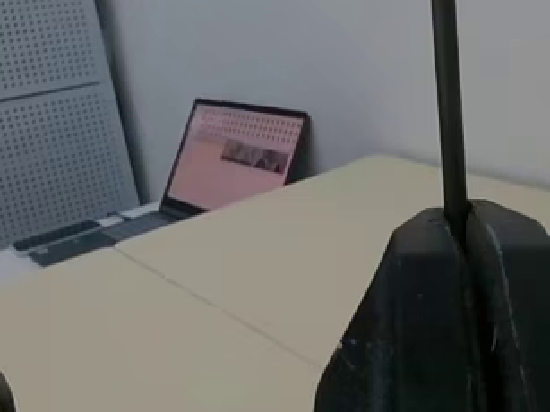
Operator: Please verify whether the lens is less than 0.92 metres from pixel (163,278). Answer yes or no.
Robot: Yes.
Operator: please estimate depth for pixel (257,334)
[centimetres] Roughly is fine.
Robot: The camera is 60 centimetres from pixel (257,334).
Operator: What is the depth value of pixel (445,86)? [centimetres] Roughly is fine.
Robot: 9 centimetres or so.
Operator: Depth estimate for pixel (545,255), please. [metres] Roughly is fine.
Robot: Maybe 0.07 metres.
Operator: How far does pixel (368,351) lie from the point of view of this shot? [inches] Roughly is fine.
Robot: Maybe 3 inches.
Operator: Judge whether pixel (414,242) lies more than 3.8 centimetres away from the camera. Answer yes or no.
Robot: Yes.
